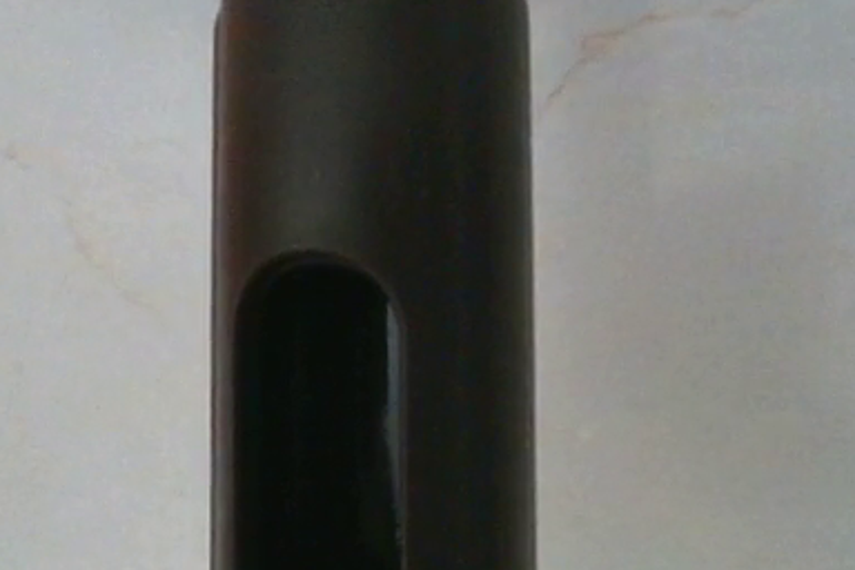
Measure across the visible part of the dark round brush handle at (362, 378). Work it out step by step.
Physical span: about 2.1 cm
Edges: (212, 378), (533, 378)
Apparent span = 533 - 212 = 321 px
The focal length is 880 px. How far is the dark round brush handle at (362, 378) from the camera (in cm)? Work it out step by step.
Distance from the camera = focal length * physical span / apparent span = 880 * 2.1 / 321 = 5.8 cm
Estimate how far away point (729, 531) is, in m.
0.14
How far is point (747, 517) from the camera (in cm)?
14.0
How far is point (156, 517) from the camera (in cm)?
18.2
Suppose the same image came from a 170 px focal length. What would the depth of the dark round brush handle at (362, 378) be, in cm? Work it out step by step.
Distance from the camera = focal length * physical span / apparent span = 170 * 2.1 / 321 = 1.1 cm
